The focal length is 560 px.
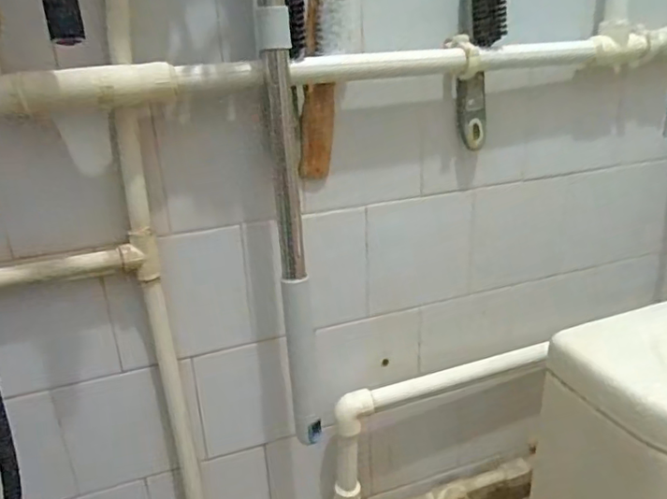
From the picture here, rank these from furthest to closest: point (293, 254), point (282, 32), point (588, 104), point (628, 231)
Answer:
point (628, 231)
point (588, 104)
point (293, 254)
point (282, 32)

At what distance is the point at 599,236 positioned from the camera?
0.820 metres

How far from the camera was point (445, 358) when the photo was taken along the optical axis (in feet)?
2.561

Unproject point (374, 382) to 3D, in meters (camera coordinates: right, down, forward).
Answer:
(0.055, 0.179, 0.745)

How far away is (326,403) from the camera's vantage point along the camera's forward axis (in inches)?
27.93

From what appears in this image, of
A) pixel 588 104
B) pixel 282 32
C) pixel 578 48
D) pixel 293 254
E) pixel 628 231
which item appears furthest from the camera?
pixel 628 231

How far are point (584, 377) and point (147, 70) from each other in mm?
495

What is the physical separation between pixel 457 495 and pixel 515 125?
0.538m

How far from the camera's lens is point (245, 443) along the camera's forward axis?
27.67 inches

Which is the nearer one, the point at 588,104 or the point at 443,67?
the point at 443,67

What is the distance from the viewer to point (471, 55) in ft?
1.964

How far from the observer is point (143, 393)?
0.637 metres

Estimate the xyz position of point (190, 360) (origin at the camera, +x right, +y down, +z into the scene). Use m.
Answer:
(-0.166, 0.129, 0.640)

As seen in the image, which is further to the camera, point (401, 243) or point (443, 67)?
point (401, 243)

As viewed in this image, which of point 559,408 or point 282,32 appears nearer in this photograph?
point 282,32

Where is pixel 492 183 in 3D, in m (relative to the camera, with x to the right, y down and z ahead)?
(0.205, -0.085, 0.719)

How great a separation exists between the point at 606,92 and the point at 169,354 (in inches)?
25.33

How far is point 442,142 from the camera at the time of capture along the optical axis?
0.674 metres

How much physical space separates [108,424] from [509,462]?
58.5cm

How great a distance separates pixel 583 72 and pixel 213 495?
718 mm

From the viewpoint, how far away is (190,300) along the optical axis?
2.034 feet

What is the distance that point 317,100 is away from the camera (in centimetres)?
58.8

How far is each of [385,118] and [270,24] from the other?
18.7 centimetres
